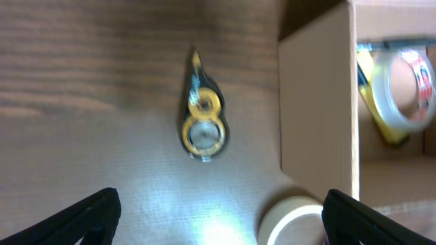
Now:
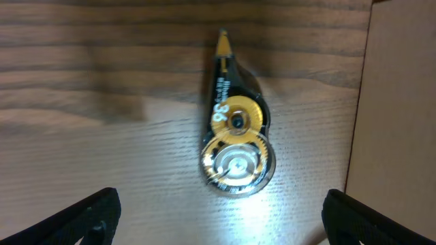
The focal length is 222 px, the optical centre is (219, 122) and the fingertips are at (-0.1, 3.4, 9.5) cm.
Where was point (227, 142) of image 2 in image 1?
[198, 120]
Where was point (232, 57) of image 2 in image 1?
[201, 66]
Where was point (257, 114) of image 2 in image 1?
[217, 102]
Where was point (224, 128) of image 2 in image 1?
[197, 110]
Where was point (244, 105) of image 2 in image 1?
[209, 95]
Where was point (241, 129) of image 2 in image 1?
[207, 111]
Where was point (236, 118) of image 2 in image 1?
[204, 104]
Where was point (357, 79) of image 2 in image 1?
[276, 87]
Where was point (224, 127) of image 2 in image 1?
[197, 109]
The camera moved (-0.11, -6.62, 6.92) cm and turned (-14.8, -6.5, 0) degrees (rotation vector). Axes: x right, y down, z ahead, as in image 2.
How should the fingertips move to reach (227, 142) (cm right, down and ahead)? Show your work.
In image 1: (198, 120)
Lens distortion: small
Without the rotation = (198, 120) rotated by (14.8, 6.5, 0) degrees = (223, 61)
Disparity in y = 61 - 142 = -81 px
Pixels from centre = 61 - 122 = -61 px
Depth = (focal length * move down - pixels from centre * move ahead) / disparity = (222 * (-6.62) - (-61) * 6.92) / (-81) = (-1469.64 - (-422.12)) / (-81) = -1047.52 / (-81) = 12.9 cm
Right of the camera = (x - centre x) * depth / focal length = (227 - 219) * 12.9 / 222 = 0.5 cm
Down from the camera = (y - centre y) * depth / focal length = (142 - 122) * 12.9 / 222 = 1.2 cm
From the fingertips = (right, down, depth) - fingertips = (0.5, 1.2, 12.9) - (-0.1, 3.4, 9.5) = (0.6, -2.2, 3.4) cm
If I closed now, would that point be between the fingertips? no
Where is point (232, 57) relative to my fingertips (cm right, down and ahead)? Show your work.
In image 1: (201, 66)
Lens distortion: small
Without the rotation = (201, 66) rotated by (14.8, 6.5, 0) degrees = (226, -1)
Disparity in y = -1 - 57 = -58 px
Pixels from centre = -1 - 122 = -123 px
Depth = (focal length * move down - pixels from centre * move ahead) / disparity = (222 * (-6.62) - (-123) * 6.92) / (-58) = (-1469.64 - (-851.16)) / (-58) = -618.48 / (-58) = 10.7 cm
Right of the camera = (x - centre x) * depth / focal length = (232 - 219) * 10.7 / 222 = 0.6 cm
Down from the camera = (y - centre y) * depth / focal length = (57 - 122) * 10.7 / 222 = -3.1 cm
From the fingertips = (right, down, depth) - fingertips = (0.6, -3.1, 10.7) - (-0.1, 3.4, 9.5) = (0.7, -6.5, 1.2) cm
If I closed now, would that point be between the fingertips? no
